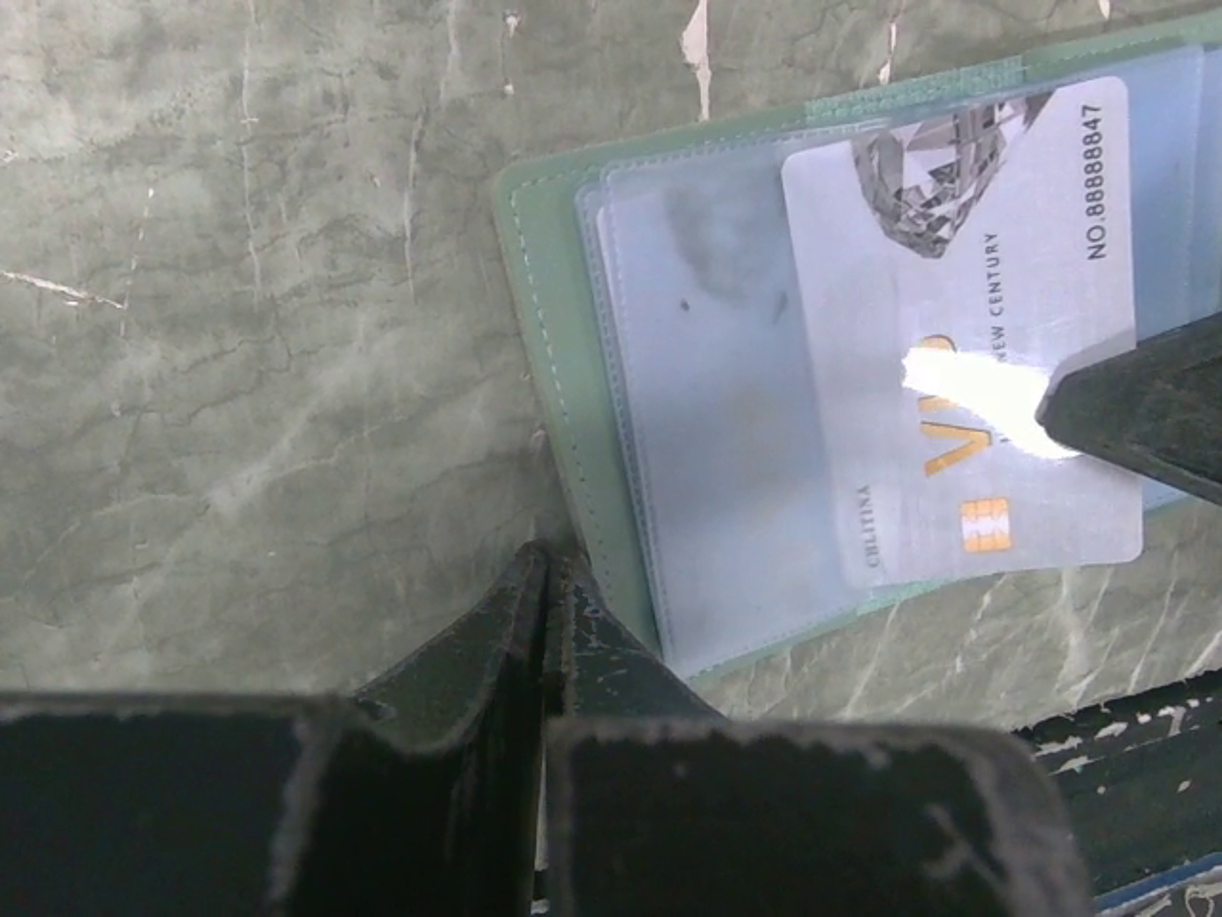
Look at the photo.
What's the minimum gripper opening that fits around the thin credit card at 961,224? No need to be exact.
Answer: 5 cm wide.
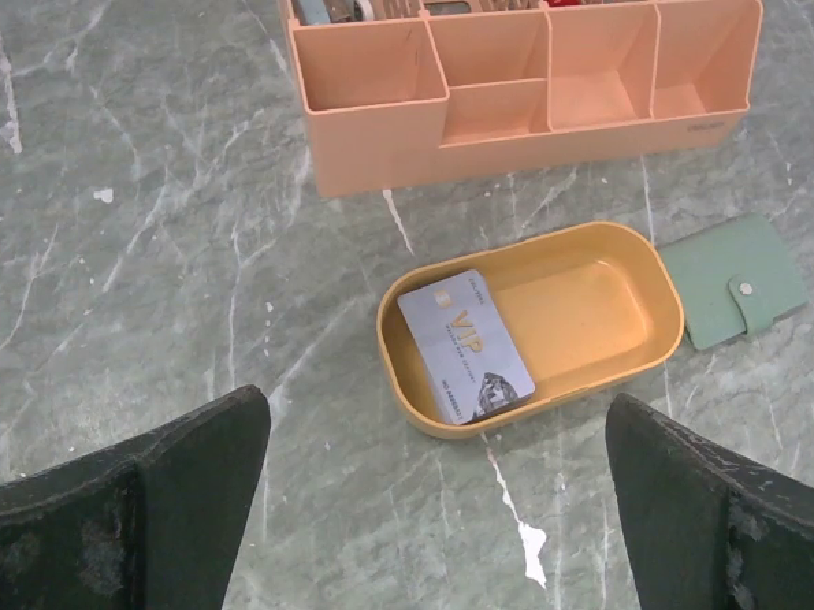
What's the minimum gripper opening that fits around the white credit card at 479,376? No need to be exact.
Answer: 5 cm wide.
